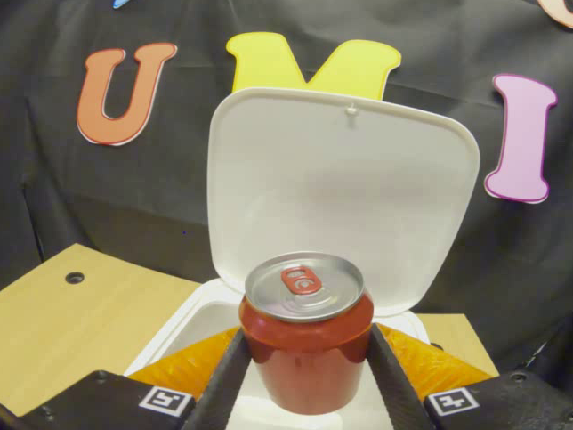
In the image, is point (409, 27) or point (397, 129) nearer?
point (397, 129)

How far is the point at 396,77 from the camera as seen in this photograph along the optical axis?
17.39 inches

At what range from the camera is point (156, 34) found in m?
0.490

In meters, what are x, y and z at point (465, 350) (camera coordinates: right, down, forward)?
(0.392, 0.354, 0.473)

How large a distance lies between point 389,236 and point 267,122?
0.402ft

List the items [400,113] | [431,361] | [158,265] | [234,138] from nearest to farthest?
[431,361] → [400,113] → [234,138] → [158,265]

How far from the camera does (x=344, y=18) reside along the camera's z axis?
42.1cm

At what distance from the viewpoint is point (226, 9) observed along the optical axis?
453 millimetres

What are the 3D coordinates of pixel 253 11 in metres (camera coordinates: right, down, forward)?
(-0.085, -0.484, 0.446)

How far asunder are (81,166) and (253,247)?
0.685 metres

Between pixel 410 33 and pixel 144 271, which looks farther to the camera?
pixel 144 271

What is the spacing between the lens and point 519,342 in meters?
0.536

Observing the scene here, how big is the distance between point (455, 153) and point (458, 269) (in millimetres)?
501

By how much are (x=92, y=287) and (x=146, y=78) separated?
0.576m

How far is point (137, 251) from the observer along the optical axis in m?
0.667

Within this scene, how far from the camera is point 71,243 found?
28.71 inches

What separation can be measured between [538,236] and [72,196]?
48.18 inches

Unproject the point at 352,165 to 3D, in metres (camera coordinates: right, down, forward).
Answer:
(0.043, -0.037, 0.177)

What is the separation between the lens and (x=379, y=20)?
1.341 feet

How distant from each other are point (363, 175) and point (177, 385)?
167 mm

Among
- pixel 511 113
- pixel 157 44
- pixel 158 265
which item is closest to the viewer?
pixel 511 113

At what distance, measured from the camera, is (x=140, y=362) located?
0.474 ft

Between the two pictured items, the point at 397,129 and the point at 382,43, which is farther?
the point at 382,43
